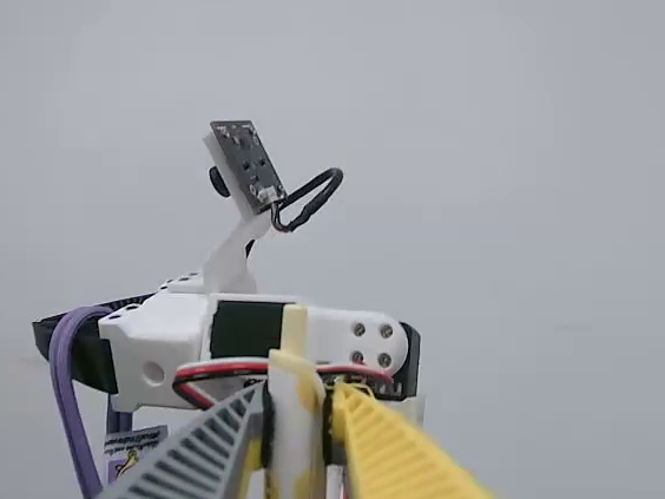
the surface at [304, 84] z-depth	83.7 cm
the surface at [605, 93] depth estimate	78.8 cm
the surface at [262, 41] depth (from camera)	83.8 cm
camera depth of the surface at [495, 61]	81.1 cm
